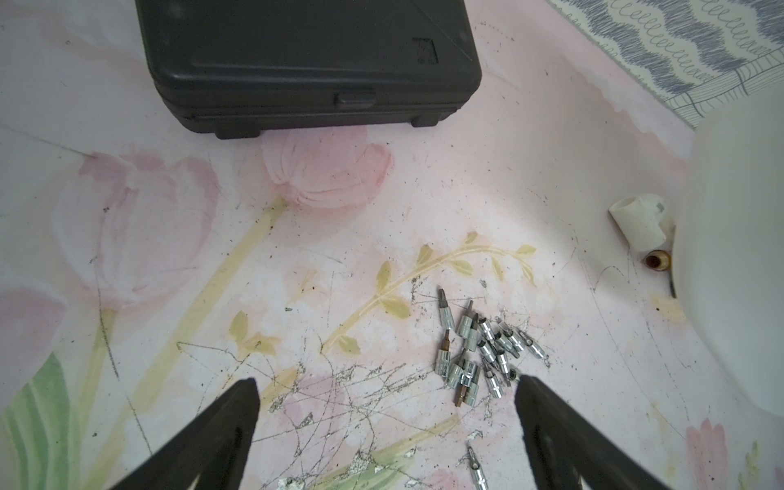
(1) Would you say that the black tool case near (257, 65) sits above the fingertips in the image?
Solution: Yes.
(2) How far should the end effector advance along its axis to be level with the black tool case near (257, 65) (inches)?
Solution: 4.8 in forward.
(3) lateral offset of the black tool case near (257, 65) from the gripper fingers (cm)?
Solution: It comes to 7.5 cm left.
